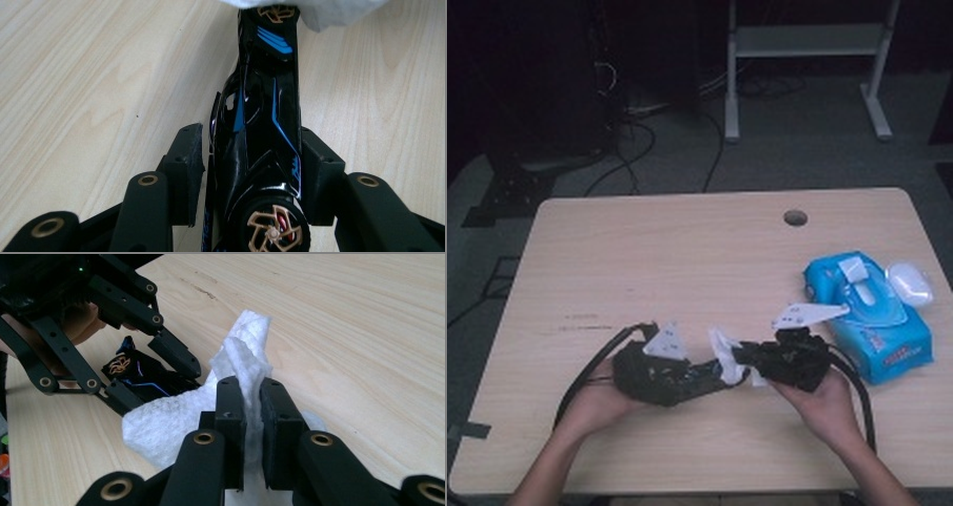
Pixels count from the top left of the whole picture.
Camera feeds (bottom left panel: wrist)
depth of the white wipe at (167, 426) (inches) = 4.8
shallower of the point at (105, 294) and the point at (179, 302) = point at (105, 294)
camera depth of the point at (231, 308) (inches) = 11.6
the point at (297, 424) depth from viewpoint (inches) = 2.9
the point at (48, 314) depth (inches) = 5.6
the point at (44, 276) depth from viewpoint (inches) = 5.5
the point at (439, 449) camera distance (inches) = 6.0
